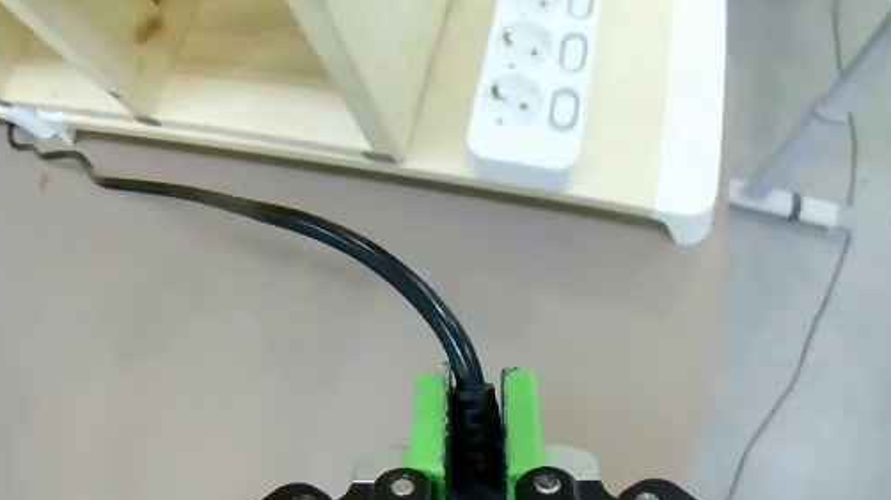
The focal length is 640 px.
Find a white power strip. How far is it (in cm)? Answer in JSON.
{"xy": [533, 93], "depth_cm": 38.7}
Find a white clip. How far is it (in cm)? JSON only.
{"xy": [39, 123], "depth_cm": 50.7}
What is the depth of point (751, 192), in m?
1.277
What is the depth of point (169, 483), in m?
0.430
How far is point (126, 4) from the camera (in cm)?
37.6
